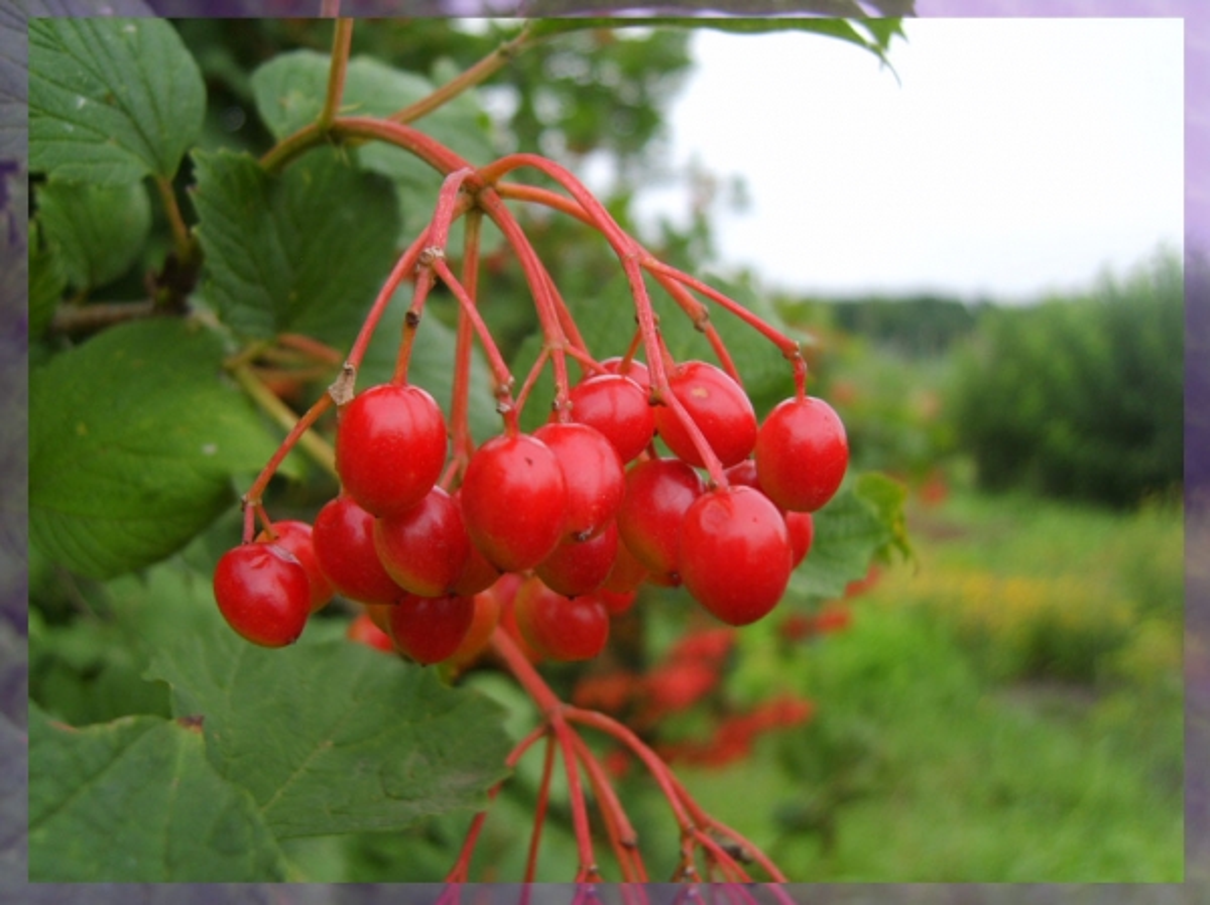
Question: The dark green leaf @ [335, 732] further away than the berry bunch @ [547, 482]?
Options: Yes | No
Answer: Yes

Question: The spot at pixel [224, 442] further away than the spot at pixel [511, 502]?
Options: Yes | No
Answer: Yes

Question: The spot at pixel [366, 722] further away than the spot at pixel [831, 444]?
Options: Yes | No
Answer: Yes

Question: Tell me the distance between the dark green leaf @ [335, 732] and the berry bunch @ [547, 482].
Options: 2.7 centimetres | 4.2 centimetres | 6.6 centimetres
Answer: 4.2 centimetres

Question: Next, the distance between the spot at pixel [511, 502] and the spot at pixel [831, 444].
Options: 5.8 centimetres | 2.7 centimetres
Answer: 2.7 centimetres

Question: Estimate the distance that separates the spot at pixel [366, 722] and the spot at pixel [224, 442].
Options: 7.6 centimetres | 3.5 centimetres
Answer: 3.5 centimetres

